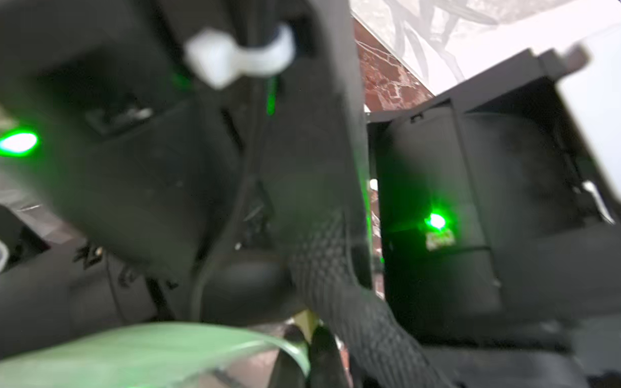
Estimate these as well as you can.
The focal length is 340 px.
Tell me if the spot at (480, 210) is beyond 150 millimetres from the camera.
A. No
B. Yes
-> A
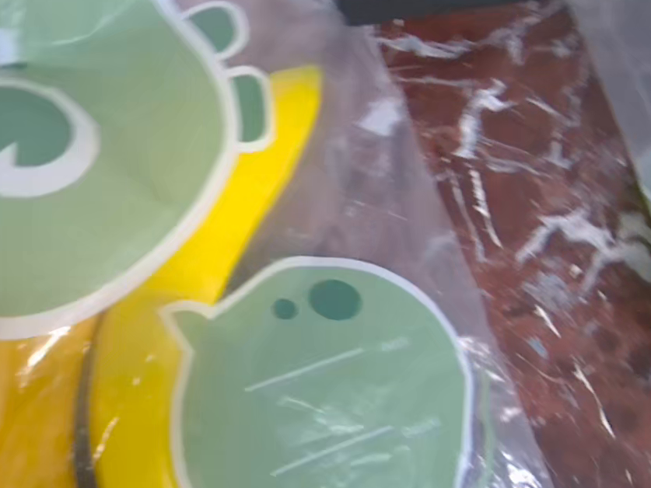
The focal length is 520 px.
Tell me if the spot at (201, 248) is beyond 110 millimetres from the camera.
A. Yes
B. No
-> A
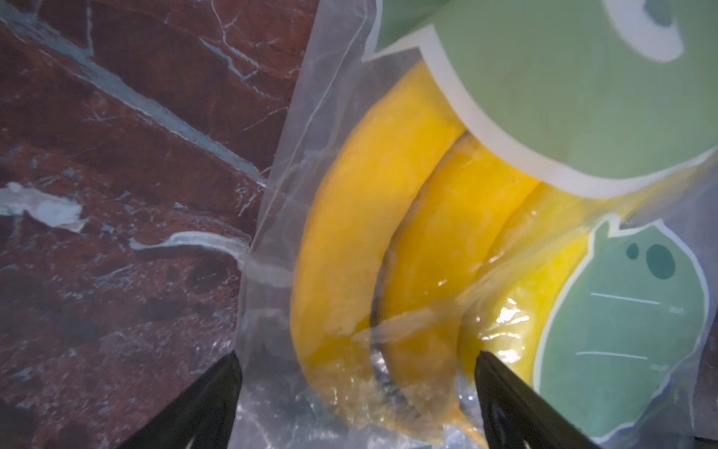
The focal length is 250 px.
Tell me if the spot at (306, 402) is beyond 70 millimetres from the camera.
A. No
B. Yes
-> B
